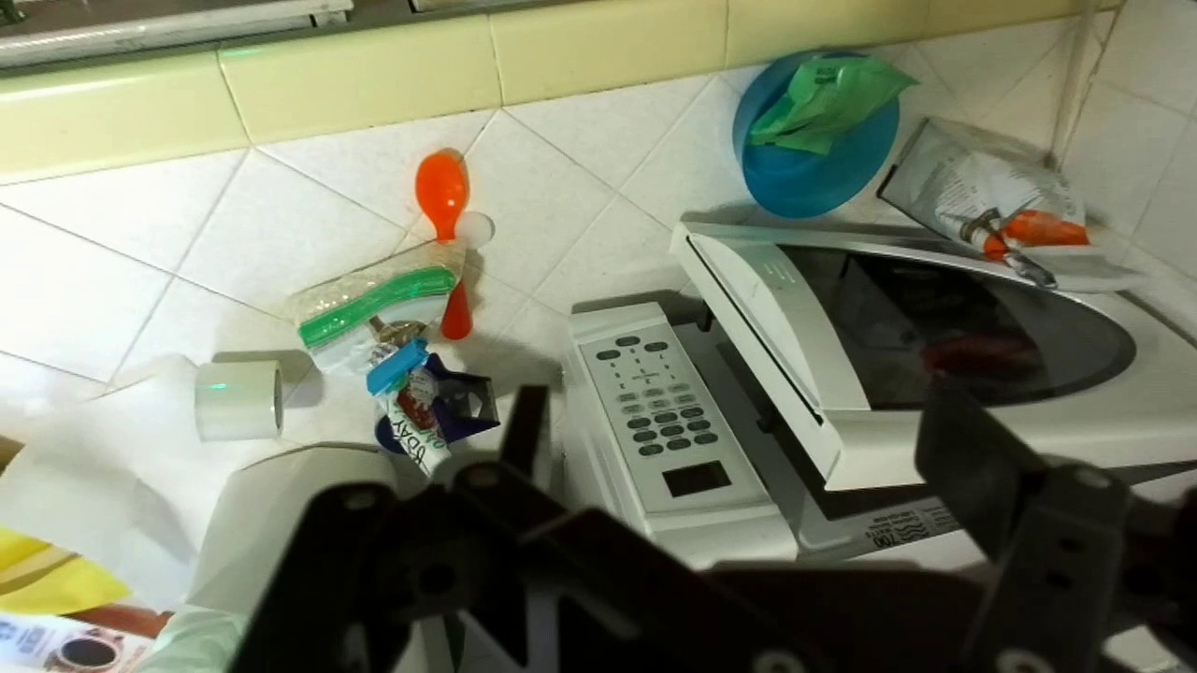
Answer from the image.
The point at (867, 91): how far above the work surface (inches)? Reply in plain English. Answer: Measured up from the work surface, the point at (867, 91) is at 1.5 inches.
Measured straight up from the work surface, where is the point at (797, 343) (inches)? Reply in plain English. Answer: The point at (797, 343) is 7.4 inches above the work surface.
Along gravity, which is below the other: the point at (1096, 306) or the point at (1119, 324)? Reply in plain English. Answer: Of the point at (1096, 306) and the point at (1119, 324), the point at (1096, 306) is lower.
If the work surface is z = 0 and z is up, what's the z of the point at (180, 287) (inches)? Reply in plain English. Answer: The point at (180, 287) is 0.0 inches above the work surface.
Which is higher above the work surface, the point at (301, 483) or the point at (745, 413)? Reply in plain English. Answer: The one that's higher is the point at (745, 413).
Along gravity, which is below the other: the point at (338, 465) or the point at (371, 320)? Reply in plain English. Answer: The one that's lower is the point at (338, 465).
